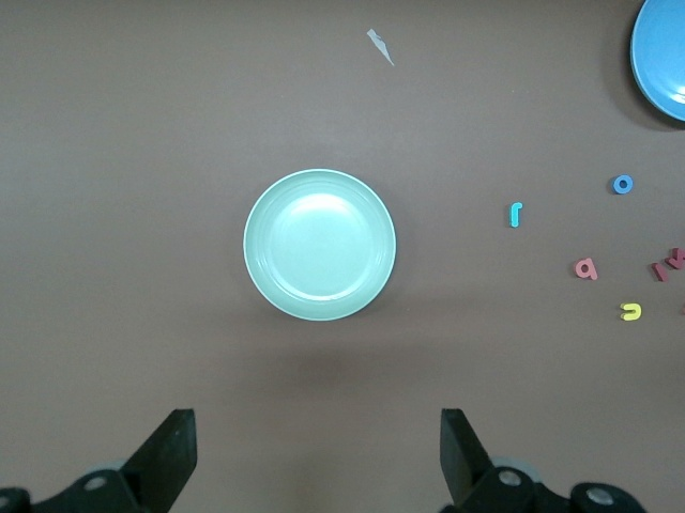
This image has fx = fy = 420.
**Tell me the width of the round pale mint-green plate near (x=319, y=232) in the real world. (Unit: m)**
0.196m

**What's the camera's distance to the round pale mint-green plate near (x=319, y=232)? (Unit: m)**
0.553m

